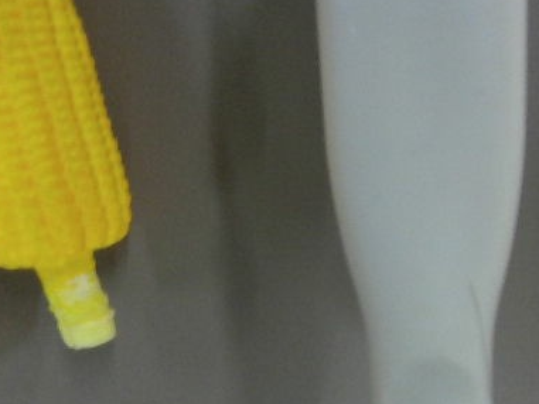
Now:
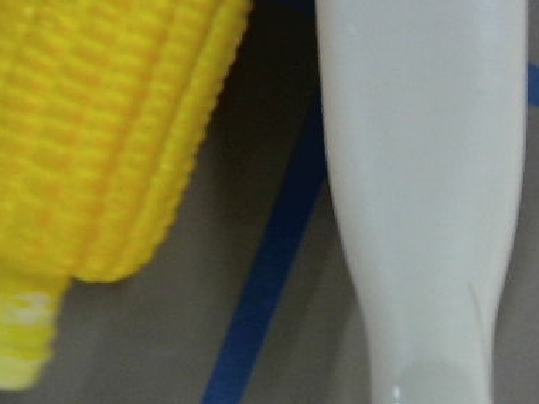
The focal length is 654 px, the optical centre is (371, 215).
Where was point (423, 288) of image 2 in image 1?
moved
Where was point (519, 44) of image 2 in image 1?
moved
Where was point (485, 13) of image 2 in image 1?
moved
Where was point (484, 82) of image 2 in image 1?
moved
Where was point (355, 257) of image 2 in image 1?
moved
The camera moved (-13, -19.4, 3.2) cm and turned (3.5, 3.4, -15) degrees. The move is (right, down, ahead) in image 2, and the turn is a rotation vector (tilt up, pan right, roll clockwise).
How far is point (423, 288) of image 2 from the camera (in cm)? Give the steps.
In image 1: it moved, so can't triangulate
Depth by eye ≈ 10.9 cm
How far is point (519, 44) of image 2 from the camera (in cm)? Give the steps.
In image 1: it moved, so can't triangulate
Depth by eye ≈ 11.1 cm
